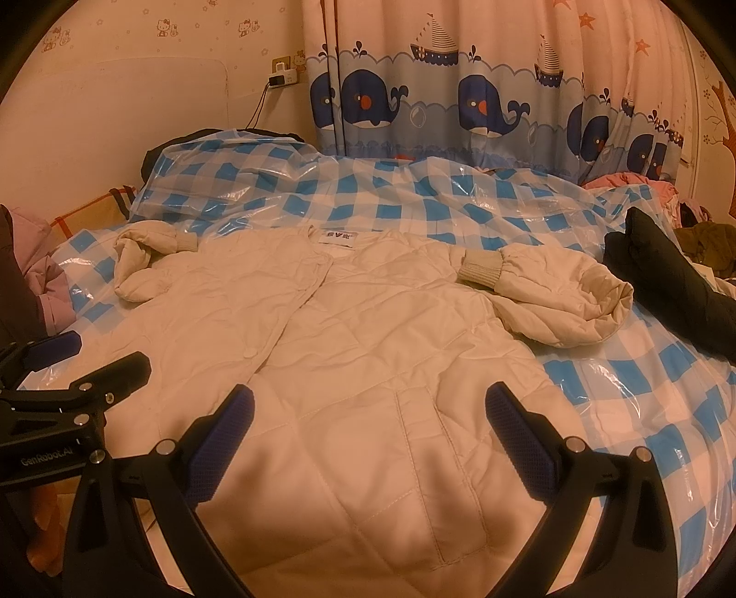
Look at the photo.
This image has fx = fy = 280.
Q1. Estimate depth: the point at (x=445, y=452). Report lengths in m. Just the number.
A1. 0.168

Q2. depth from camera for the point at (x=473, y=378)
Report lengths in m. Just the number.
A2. 0.220

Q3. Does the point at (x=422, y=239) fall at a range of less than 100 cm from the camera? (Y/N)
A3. Y

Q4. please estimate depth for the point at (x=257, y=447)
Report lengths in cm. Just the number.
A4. 17.1

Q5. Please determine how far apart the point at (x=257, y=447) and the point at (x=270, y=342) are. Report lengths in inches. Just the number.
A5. 4.7

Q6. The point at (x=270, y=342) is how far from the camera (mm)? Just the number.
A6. 271

